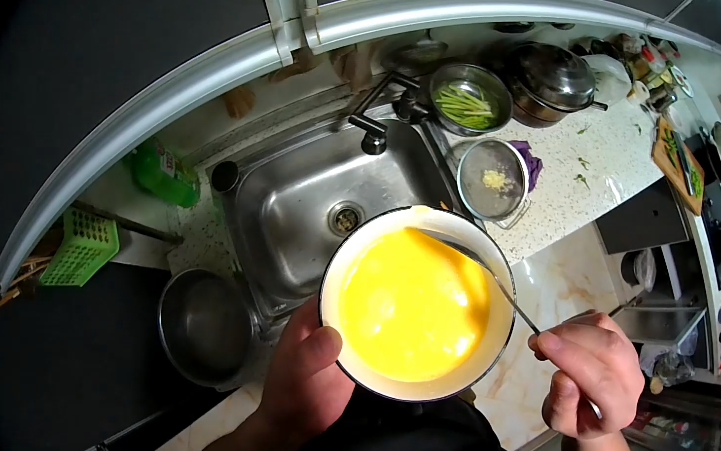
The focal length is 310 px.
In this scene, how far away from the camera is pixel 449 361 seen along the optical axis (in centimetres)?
18.0

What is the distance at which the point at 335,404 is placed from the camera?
21.7 cm

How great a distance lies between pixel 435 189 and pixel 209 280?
24.37 inches

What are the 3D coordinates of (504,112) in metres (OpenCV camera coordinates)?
(0.384, -0.322, 0.733)

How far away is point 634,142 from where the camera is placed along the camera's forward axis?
75.1cm

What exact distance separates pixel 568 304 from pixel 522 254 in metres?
1.044

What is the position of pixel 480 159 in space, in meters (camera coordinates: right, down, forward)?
(0.296, -0.170, 0.710)

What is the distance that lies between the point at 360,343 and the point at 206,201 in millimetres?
682

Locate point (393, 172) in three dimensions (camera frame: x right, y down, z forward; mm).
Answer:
(96, -159, 907)

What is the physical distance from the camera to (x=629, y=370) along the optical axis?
11.0 cm

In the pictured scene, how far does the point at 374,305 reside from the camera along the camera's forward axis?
0.191 metres

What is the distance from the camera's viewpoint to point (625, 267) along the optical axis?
4.242 feet

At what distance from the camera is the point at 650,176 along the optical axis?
709mm

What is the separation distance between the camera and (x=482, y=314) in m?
0.188

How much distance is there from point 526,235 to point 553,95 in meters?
0.377

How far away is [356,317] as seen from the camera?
189 mm
